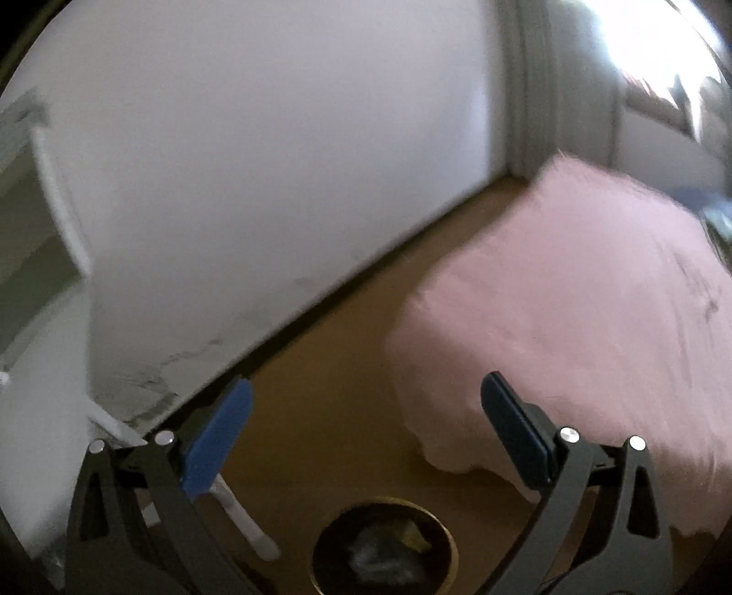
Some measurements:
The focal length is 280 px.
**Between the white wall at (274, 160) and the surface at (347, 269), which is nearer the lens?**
The white wall at (274, 160)

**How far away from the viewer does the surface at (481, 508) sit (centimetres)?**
51.5 centimeters

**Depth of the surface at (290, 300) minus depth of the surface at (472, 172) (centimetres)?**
-51.0 centimeters

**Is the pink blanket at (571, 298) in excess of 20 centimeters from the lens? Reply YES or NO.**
YES

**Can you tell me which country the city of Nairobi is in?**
Nairobi is in Kenya.

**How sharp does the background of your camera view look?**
Blurry and soft

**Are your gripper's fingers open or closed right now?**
Wide open

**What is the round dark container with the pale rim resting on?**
It is resting on the brown floor.

